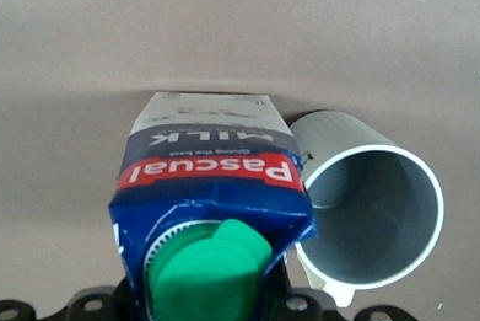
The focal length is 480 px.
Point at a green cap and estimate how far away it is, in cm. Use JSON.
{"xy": [206, 269], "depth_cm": 12.2}
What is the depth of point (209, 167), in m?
0.149
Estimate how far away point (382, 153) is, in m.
0.314
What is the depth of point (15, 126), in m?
0.323
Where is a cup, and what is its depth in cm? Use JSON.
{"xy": [376, 196], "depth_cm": 31.9}
